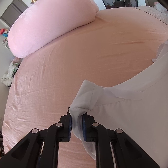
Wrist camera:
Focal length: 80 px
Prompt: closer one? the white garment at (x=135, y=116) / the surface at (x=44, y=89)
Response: The closer one is the white garment at (x=135, y=116).

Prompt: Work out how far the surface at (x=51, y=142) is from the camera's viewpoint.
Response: About 5cm.

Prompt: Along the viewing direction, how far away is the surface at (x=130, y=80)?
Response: Depth: 15cm.

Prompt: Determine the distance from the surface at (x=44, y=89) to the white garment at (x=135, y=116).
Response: Somewhere around 30cm.

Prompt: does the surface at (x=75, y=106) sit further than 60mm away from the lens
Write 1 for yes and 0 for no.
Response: 1

